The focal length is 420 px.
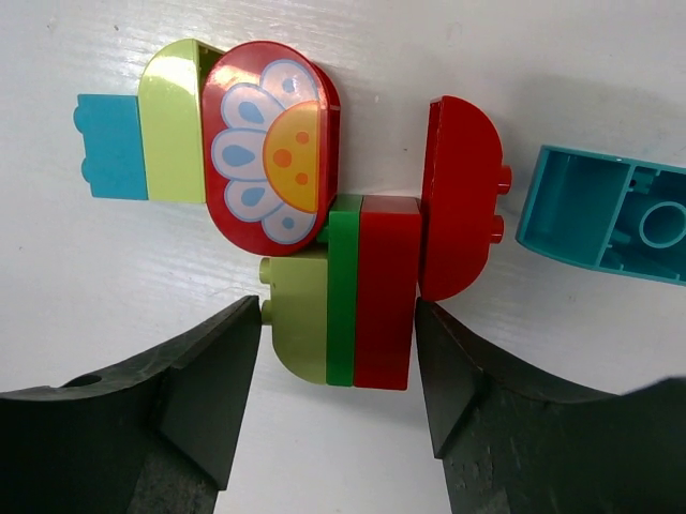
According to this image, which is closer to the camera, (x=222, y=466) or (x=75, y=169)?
(x=222, y=466)

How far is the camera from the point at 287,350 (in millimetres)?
145

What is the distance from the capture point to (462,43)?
0.456 ft

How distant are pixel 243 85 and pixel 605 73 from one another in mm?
117

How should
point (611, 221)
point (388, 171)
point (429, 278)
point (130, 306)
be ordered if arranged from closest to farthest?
point (611, 221)
point (429, 278)
point (388, 171)
point (130, 306)

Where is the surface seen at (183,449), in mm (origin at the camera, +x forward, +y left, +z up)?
(84, 34, -39)

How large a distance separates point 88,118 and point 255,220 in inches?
2.30

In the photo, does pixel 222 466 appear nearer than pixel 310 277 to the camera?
Yes

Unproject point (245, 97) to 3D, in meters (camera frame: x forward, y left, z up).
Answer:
(0.119, 0.030, 0.044)

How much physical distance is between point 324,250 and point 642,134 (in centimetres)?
11.6

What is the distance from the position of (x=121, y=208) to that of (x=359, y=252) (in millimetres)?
103

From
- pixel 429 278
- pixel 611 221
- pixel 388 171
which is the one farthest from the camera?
pixel 388 171

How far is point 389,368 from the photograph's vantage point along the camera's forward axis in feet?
0.47

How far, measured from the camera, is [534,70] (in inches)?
5.50

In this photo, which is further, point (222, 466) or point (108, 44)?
point (108, 44)

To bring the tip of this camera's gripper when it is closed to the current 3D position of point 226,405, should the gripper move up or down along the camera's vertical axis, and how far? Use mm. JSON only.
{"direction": "down", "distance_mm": 21}

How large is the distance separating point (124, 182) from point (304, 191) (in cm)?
5.7

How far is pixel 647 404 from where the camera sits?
3.6cm

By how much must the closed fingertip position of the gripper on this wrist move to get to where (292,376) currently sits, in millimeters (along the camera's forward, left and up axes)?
(35, 21, -35)

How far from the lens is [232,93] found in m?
0.12

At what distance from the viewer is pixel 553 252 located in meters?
0.12

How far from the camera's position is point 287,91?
118 mm

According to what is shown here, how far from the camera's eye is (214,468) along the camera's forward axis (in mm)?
102

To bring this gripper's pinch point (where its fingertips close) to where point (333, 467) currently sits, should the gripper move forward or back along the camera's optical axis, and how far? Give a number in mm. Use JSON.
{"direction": "forward", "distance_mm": 49}

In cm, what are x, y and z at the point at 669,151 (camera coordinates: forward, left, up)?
(14.4, -11.0, 3.5)

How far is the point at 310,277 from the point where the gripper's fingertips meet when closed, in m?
0.02

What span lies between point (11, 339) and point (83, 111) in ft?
0.42
